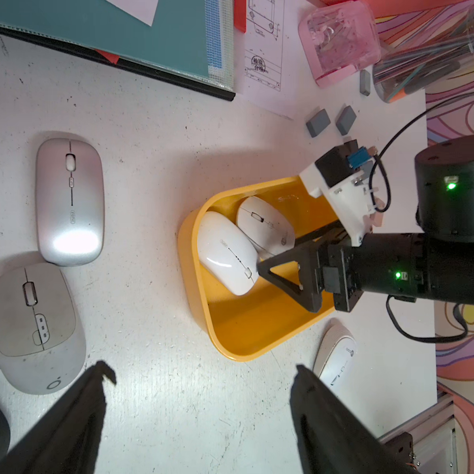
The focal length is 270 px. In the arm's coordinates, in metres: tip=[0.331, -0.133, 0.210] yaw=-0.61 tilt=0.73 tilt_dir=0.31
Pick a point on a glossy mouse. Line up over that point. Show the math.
Glossy mouse: pixel (224, 251)
Going straight down, the gripper lands at: (105, 301)
Gap right in the picture ≈ 0.124 m
Gap up in the picture ≈ 0.048 m
Picture right, in the arm's axes = (cos(yaw), sin(yaw)) = (cos(-0.61), sin(-0.61)) = (0.820, -0.573)
Picture up, in the arm's axes = (-sin(yaw), cos(yaw)) = (0.573, 0.820)
Move = gap right × picture right + gap up × picture up = 0.124 × (0.820, -0.573) + 0.048 × (0.573, 0.820) = (0.129, -0.032) m
Goal = tip + move = (0.331, -0.133) + (0.129, -0.032) = (0.460, -0.165) m
Distance to move = √(0.129² + (-0.032)²) = 0.133 m
Lined up before moving (within 0.02 m)? 0.133 ≥ 0.02, so no
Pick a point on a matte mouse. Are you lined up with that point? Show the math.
Matte mouse: pixel (264, 222)
Going straight down, the gripper lands at: (105, 301)
Gap right in the picture ≈ 0.187 m
Gap up in the picture ≈ 0.083 m
Picture right, in the arm's axes = (cos(yaw), sin(yaw)) = (cos(-0.61), sin(-0.61)) = (0.820, -0.573)
Picture up, in the arm's axes = (-sin(yaw), cos(yaw)) = (0.573, 0.820)
Move = gap right × picture right + gap up × picture up = 0.187 × (0.820, -0.573) + 0.083 × (0.573, 0.820) = (0.201, -0.039) m
Goal = tip + move = (0.331, -0.133) + (0.201, -0.039) = (0.532, -0.172) m
Distance to move = √(0.201² + (-0.039)²) = 0.205 m
Lined up (within 0.02 m)? 0.205 ≥ 0.02, so no
